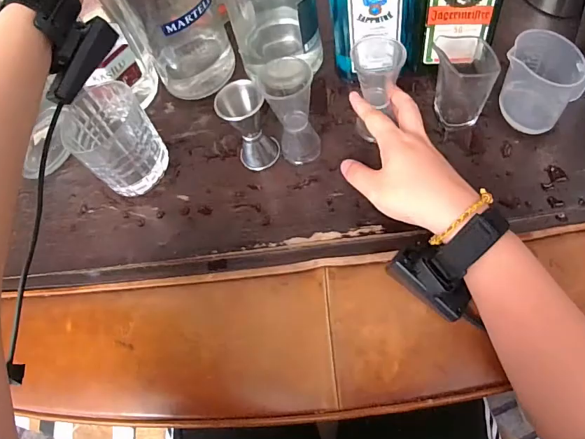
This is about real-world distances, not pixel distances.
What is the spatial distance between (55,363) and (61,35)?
30.6cm

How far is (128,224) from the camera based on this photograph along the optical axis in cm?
43.0

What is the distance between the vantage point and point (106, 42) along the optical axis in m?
0.298

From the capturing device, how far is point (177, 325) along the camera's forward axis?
0.372m

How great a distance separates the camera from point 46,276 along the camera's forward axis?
1.396 feet

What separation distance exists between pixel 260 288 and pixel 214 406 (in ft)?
0.365

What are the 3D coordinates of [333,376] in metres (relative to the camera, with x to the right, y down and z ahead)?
(0.031, 0.127, 0.330)

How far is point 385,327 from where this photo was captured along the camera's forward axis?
0.340 meters

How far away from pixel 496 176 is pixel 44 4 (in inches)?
16.26

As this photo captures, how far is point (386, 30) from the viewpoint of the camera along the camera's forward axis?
14.96 inches

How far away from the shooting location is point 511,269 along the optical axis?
27.1 centimetres

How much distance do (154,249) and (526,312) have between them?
0.335m

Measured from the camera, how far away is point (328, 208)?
0.395 meters

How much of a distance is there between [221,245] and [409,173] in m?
0.187

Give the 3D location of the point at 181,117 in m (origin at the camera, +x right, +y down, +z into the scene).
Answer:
(-0.129, -0.116, 0.476)

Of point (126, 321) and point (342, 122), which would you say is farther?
point (342, 122)

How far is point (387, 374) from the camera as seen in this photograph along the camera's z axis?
1.068 ft

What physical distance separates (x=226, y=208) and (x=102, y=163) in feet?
0.430

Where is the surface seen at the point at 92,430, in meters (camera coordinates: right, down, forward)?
(-0.446, 0.449, 0.781)
